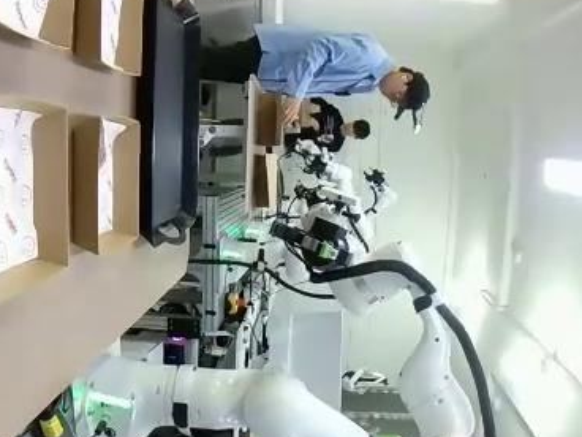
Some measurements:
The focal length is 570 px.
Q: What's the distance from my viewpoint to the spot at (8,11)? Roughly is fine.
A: 0.41 m
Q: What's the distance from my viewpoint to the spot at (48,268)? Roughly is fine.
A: 0.46 m
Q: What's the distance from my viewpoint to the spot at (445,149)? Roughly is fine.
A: 4.69 m
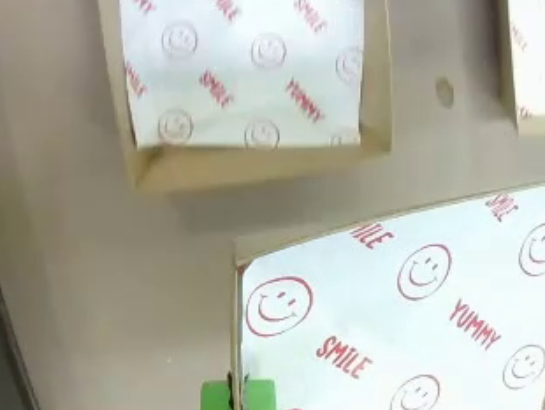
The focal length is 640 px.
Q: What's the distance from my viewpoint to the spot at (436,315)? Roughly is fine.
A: 0.15 m
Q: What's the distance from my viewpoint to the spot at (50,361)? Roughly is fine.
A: 0.35 m
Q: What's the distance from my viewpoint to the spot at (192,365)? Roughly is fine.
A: 0.37 m
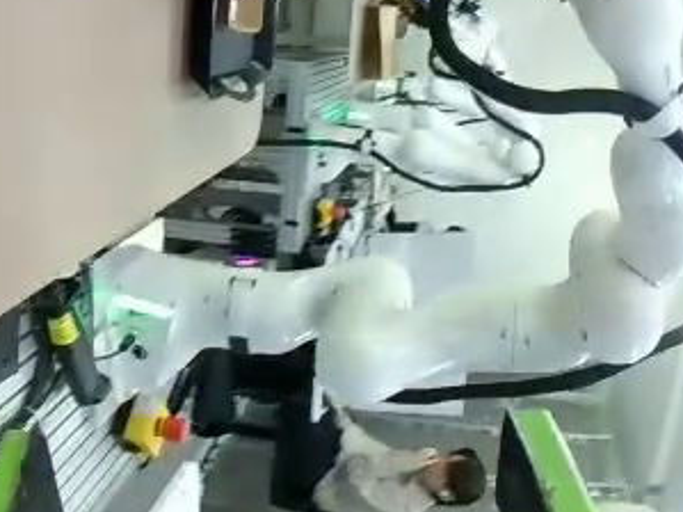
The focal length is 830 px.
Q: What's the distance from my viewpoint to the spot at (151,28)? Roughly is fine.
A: 0.76 m
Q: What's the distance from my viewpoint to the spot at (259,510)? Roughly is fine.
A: 4.26 m
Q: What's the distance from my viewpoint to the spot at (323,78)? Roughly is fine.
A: 2.65 m
